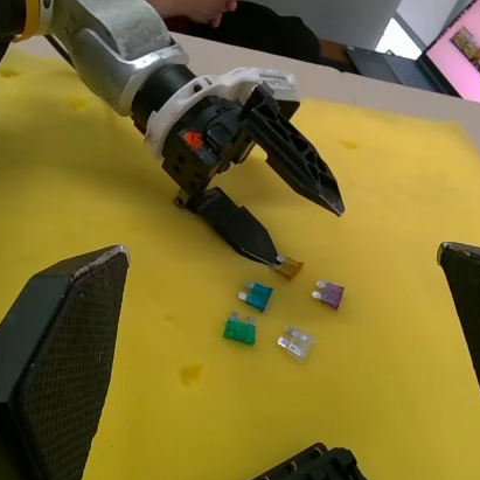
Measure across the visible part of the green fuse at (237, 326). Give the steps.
Physical size: about 1.6 cm
Opposite edges: (227, 324), (255, 332)
Apparent size = sqrt((255 - 227)^2 + (332 - 324)^2) = 29 px
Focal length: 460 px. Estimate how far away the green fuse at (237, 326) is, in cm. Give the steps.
Distance from the camera = focal length * physical size / apparent size = 460 * 1.6 / 29 = 25.4 cm
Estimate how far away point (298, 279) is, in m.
0.304
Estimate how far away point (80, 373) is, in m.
0.075
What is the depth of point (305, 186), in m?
0.263
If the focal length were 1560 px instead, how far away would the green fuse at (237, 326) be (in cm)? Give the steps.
Distance from the camera = focal length * physical size / apparent size = 1560 * 1.6 / 29 = 86.1 cm
